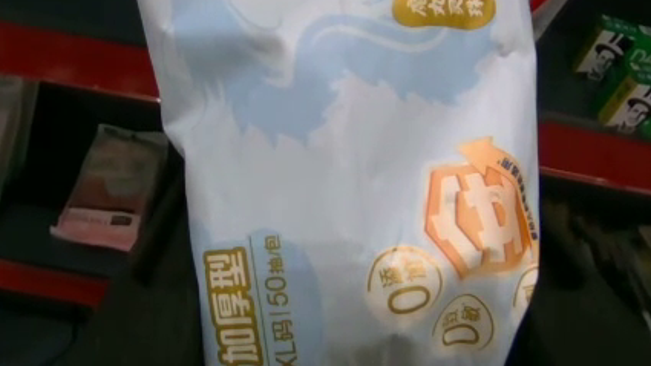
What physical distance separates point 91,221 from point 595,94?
623mm

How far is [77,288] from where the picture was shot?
2.278 ft

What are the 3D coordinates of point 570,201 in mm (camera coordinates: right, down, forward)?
(419, 30, 899)

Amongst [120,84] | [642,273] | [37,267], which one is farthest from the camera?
[642,273]

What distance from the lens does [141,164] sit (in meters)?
0.757

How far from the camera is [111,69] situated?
0.370m

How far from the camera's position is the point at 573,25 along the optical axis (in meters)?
0.507

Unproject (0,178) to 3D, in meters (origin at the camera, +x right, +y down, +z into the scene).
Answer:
(-0.454, -0.006, 0.692)

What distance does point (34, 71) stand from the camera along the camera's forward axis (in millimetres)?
371

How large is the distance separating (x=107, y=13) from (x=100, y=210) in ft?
1.294

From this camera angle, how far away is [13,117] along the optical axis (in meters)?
0.692

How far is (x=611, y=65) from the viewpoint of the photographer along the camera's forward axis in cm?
43.4

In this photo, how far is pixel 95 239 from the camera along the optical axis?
685 mm

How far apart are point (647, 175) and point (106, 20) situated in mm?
440

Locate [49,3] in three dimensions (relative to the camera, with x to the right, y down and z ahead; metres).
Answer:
(-0.214, -0.139, 0.379)

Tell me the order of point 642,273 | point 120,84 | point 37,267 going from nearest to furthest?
point 120,84
point 37,267
point 642,273

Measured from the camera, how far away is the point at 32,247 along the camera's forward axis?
0.689m

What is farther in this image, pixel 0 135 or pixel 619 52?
pixel 0 135

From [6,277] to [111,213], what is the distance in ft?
0.537

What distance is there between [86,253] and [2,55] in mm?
393

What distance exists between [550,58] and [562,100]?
0.060 m

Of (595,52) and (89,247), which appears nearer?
(595,52)
